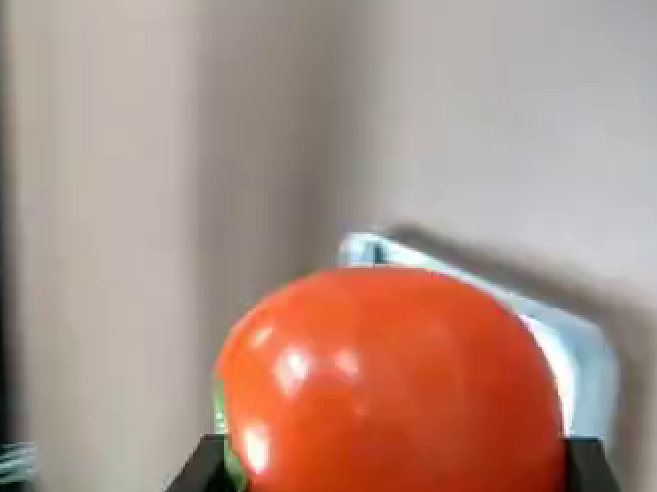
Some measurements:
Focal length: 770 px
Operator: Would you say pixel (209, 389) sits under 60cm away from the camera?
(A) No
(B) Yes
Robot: A
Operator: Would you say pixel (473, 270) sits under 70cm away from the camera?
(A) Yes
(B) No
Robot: A
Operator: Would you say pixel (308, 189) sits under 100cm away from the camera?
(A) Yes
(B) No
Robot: A
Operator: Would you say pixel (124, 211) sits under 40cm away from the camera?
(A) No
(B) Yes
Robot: A
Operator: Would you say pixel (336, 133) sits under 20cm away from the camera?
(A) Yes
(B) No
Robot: B
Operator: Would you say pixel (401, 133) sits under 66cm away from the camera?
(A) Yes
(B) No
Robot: A
